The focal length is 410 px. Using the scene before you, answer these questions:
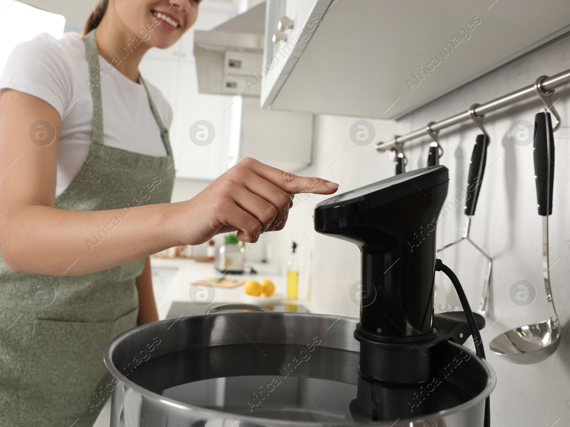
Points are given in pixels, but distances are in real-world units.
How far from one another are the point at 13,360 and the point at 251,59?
125cm

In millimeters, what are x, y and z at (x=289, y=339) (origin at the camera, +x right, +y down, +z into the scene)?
(4, 137, 447)

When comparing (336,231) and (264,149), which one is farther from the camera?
(264,149)

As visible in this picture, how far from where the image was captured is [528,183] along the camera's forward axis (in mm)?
544

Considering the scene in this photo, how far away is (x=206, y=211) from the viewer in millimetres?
336

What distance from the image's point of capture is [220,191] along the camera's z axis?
331 millimetres

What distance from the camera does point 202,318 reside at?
43 centimetres

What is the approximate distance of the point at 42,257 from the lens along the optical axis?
1.48ft

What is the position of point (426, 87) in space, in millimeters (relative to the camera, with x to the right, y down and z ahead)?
(246, -218, 714)

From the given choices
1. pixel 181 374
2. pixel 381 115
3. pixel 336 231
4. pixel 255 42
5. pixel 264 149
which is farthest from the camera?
pixel 264 149

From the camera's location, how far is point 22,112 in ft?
1.81

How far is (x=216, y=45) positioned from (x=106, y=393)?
1.16 m

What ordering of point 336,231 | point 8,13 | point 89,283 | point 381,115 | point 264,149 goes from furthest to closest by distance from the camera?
point 8,13 > point 264,149 > point 381,115 > point 89,283 > point 336,231

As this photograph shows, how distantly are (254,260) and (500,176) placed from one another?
2723mm

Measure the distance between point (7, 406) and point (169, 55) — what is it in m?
3.14

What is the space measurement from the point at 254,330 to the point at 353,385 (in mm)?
130

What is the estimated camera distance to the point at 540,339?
1.56 feet

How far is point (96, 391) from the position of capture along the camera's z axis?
768mm

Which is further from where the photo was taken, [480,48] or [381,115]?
[381,115]

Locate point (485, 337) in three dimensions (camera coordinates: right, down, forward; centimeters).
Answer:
(30, 19, 63)

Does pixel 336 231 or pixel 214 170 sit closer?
pixel 336 231

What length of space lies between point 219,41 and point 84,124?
881mm

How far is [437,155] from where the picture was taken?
0.68 metres
